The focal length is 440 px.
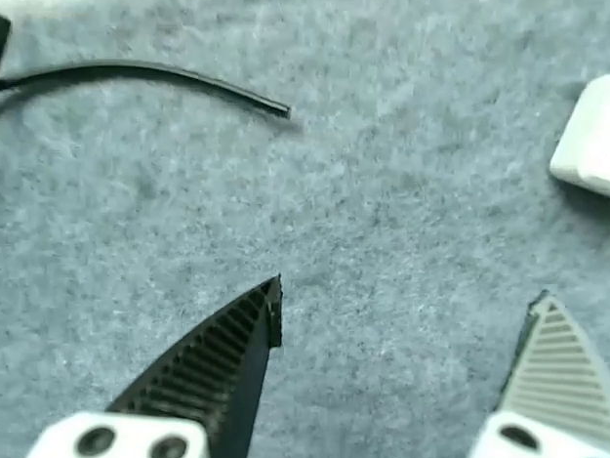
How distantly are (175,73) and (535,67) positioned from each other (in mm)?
109

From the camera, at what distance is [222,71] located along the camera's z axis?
0.140m

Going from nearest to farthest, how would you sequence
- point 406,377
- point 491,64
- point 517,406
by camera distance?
point 517,406
point 491,64
point 406,377

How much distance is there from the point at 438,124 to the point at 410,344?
72 mm

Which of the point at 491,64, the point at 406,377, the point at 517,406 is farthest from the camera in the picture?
the point at 406,377

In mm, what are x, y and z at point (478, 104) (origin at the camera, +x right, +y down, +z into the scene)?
(52, -37, 133)

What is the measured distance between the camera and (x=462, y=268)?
0.142 meters

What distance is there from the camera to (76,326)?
0.527 ft

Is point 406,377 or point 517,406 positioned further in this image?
point 406,377

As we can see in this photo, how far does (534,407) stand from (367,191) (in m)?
0.078

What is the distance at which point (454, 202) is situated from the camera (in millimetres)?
139

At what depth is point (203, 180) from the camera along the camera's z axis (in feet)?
0.480

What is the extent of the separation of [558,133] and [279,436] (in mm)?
136

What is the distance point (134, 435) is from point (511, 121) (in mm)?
127

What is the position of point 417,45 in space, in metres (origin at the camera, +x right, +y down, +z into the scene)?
(0.033, -0.055, 0.132)

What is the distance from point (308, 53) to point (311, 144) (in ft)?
0.090

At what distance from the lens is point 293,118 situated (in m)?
0.140

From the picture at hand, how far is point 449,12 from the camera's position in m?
0.130

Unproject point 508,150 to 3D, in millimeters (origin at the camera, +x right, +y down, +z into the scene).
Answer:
(62, -24, 135)

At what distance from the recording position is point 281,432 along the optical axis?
0.159 metres

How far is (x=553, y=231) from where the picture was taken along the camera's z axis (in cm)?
13.7

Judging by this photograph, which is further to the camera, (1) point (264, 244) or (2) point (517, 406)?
(1) point (264, 244)
